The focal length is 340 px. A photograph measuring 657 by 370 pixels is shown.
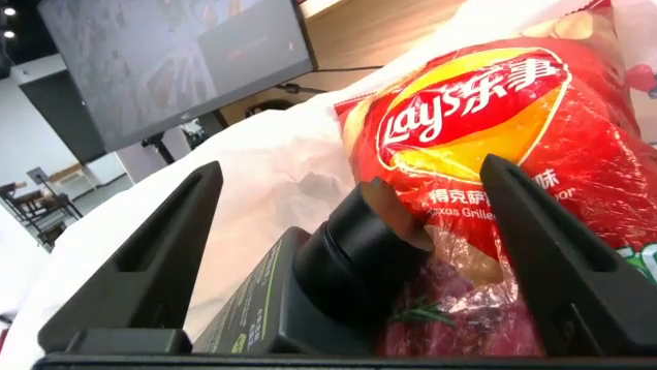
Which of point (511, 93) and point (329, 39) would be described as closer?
point (511, 93)

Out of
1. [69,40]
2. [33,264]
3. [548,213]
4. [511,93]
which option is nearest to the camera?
[548,213]

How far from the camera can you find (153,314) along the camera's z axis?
76 millimetres

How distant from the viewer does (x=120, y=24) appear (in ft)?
1.734

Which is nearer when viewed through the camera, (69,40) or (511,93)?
(511,93)

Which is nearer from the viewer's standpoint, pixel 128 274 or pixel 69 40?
pixel 128 274

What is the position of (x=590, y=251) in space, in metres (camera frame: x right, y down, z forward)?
(0.062, 0.016, 0.079)

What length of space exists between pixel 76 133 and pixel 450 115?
3.135 m

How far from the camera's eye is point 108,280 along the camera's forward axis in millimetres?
75

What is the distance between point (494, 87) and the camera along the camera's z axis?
137 mm

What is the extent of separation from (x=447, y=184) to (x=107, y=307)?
0.111 m

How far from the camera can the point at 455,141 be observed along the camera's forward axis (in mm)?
135

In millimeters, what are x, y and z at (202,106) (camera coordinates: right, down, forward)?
(-194, -120, 523)

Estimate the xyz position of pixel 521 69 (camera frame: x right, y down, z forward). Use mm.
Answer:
(77, -46, 135)

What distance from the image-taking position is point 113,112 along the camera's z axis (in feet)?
1.998

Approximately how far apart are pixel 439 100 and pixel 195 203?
0.108m

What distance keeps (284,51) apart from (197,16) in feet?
0.489

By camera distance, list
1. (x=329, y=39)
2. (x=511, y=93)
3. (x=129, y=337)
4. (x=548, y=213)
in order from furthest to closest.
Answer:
(x=329, y=39) → (x=511, y=93) → (x=548, y=213) → (x=129, y=337)

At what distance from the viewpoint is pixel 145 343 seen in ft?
0.198

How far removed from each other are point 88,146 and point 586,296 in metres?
3.247

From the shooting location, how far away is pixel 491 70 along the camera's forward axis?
0.467ft

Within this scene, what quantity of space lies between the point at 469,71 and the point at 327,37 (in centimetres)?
36.5

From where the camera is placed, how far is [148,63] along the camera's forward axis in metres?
0.537
